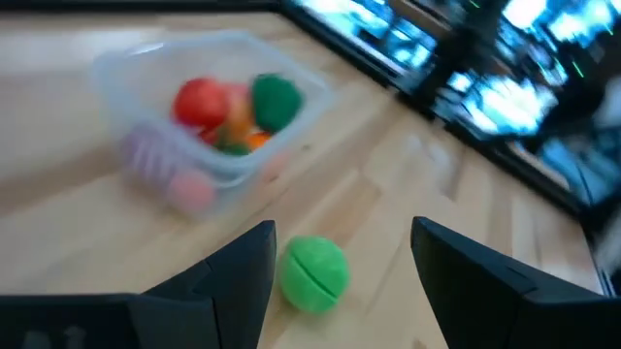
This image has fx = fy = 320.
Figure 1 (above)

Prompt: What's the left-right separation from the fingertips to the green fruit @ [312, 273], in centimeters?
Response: Left: 1.1 cm.

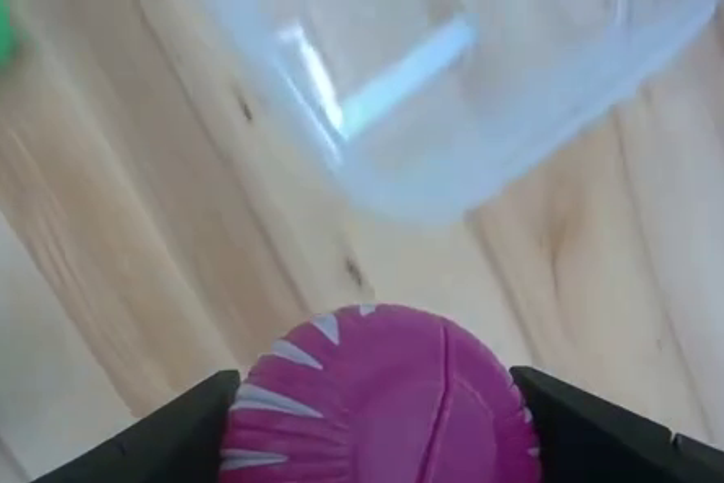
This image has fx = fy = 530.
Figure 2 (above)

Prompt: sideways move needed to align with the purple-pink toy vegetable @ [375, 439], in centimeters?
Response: Left: 0.3 cm.

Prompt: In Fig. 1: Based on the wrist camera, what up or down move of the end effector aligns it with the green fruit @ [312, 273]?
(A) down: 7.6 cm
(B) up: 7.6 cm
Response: A

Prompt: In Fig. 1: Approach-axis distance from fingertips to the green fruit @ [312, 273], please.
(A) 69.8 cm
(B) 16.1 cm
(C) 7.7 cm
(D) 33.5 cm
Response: C

